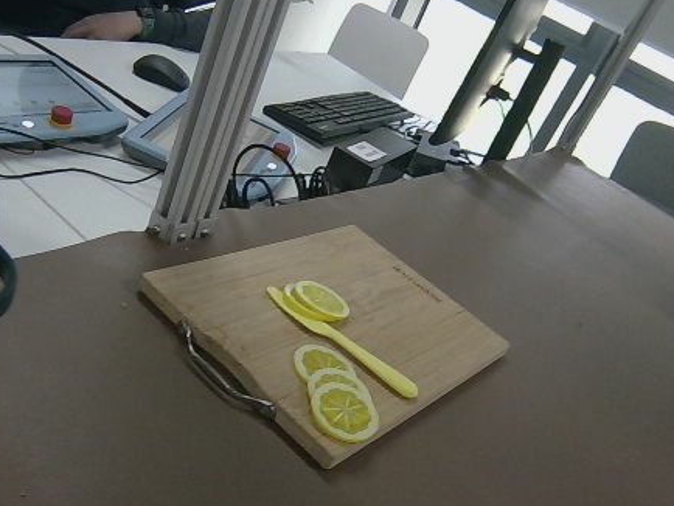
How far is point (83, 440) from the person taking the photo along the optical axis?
18.75 inches

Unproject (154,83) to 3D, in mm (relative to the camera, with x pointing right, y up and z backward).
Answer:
(-349, 325, -1395)

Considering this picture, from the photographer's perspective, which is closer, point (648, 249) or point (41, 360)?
point (41, 360)

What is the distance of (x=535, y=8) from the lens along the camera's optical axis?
134.7 cm

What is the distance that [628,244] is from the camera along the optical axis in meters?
1.398

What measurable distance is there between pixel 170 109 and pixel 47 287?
68.4 cm

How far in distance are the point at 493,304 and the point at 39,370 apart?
23.11 inches

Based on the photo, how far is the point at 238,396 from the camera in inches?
21.95

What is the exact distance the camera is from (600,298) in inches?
43.17

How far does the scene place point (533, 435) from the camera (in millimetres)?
712

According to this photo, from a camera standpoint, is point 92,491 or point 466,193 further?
point 466,193

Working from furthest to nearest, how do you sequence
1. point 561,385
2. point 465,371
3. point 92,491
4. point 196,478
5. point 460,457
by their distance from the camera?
point 561,385 → point 465,371 → point 460,457 → point 196,478 → point 92,491

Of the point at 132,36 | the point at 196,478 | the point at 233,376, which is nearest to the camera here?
the point at 196,478

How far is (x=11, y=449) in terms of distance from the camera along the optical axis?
1.466ft

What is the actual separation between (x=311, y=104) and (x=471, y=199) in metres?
0.515

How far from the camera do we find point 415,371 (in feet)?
2.256

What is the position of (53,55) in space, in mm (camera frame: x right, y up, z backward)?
(-507, 354, -1299)

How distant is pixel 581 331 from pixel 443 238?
0.226 metres

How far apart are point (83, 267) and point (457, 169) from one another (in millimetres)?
862

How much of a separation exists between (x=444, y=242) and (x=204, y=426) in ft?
1.905

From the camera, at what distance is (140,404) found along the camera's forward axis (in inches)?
20.70

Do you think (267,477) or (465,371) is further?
(465,371)

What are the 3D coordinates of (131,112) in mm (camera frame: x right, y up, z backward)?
(-346, 236, -1221)
